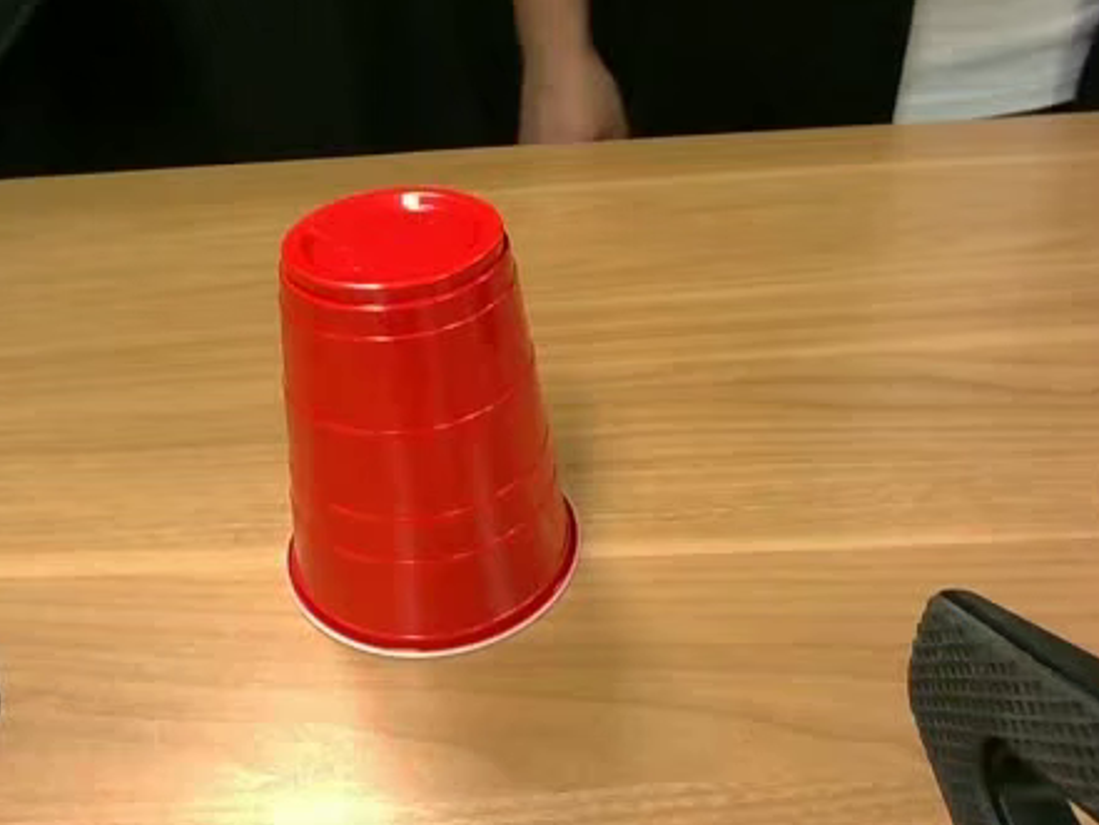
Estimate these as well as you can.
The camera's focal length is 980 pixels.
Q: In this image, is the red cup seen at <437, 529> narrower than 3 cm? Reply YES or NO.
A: NO
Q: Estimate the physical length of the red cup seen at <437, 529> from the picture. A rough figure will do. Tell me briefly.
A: I make the red cup seen at <437, 529> about 13 cm.
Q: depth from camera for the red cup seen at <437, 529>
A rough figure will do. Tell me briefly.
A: 27 cm.
